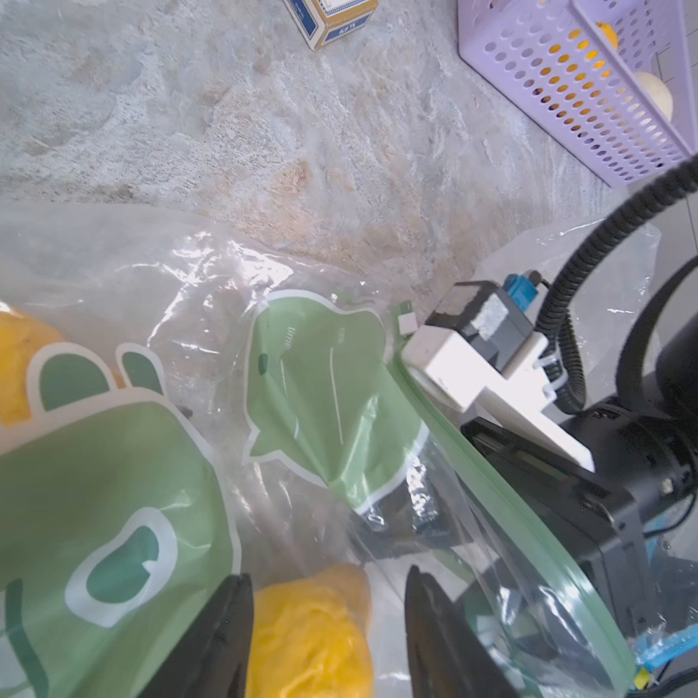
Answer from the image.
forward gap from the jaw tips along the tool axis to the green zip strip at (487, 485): 4.1 cm
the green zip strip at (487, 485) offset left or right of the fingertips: Right by 5.4 cm
